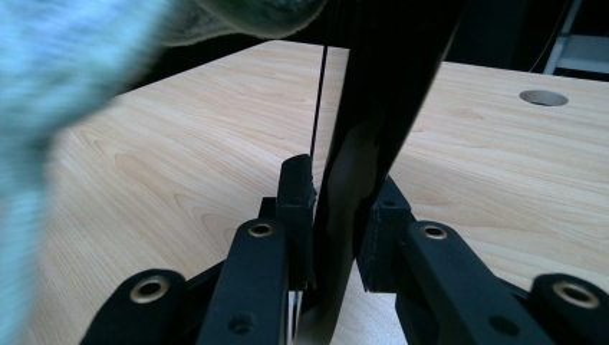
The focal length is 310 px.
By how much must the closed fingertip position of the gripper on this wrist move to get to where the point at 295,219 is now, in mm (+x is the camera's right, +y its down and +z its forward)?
(-11, 5, -34)

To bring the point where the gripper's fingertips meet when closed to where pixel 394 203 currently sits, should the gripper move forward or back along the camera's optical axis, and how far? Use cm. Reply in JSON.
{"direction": "back", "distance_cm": 3.4}

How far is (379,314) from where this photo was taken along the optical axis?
18.0 cm

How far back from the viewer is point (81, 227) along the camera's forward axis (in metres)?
0.262

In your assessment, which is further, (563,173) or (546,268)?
(563,173)

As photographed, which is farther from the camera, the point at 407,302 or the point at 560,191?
the point at 560,191

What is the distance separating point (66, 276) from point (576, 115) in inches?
19.81

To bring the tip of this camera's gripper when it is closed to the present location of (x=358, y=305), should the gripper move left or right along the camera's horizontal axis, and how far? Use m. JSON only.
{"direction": "right", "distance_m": 0.024}

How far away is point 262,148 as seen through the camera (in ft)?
1.116

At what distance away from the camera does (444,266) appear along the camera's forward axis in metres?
0.061

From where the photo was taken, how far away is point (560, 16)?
4.556 feet

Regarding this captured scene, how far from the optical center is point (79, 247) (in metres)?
0.244

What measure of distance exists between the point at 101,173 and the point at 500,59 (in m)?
1.636

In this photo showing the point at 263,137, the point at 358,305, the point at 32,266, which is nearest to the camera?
the point at 358,305

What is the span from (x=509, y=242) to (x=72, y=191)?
38.1 cm

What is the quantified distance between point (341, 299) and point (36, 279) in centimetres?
24.3

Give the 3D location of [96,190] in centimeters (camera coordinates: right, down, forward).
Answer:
(-20.3, 1.8, 30.5)

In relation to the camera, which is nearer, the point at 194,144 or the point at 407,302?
the point at 407,302

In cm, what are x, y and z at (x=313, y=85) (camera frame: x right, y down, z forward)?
(1.5, -13.2, 47.7)

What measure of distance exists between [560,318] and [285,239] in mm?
51

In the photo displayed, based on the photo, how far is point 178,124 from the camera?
406 mm

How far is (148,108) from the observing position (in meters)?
0.459

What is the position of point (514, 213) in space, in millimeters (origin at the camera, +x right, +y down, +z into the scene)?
(158, 31, 233)

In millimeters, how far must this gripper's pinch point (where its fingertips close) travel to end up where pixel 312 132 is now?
239

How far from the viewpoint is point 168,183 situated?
30.3cm

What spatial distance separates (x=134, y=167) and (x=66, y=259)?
0.121 meters

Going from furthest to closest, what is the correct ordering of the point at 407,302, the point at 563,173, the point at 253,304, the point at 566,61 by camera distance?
1. the point at 566,61
2. the point at 563,173
3. the point at 407,302
4. the point at 253,304
